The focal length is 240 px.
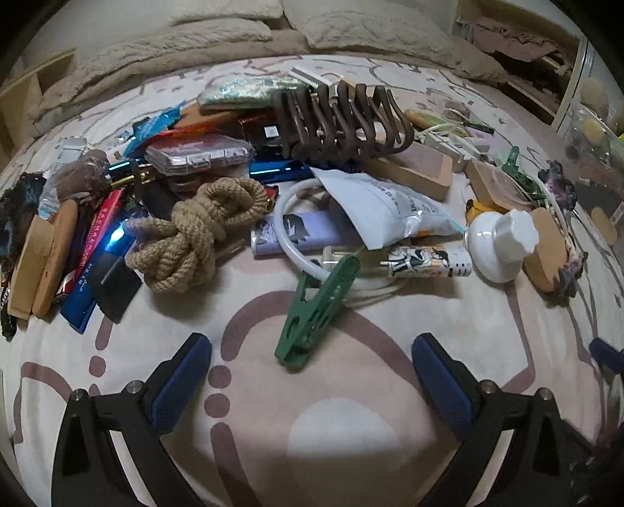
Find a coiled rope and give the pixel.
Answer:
(199,230)

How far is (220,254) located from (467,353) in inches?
5.46

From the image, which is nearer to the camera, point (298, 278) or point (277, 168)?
point (298, 278)

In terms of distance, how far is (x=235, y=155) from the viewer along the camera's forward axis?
150mm

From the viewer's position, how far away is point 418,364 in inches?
3.66

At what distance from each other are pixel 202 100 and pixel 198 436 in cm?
24.5

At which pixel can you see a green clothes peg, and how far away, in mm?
(318, 304), 92 mm

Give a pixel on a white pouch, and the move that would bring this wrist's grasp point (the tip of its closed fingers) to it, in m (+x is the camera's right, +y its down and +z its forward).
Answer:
[384,210], offset (0.036, -0.062, -0.022)

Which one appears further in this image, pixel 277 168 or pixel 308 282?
pixel 277 168

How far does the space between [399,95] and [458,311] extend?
38.2 centimetres

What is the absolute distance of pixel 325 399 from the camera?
8.9cm

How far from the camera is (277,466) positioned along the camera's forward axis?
7.1 centimetres

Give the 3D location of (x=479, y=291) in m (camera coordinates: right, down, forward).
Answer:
(0.104, 0.015, 0.119)

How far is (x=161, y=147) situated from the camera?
0.441 feet

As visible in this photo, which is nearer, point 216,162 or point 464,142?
point 216,162

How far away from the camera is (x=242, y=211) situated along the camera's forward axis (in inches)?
4.64

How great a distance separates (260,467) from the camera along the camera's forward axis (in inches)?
2.78

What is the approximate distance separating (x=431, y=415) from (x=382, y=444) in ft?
0.09

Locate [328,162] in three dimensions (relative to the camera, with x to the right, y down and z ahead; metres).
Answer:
(0.013, -0.071, 0.151)

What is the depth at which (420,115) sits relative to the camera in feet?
0.80
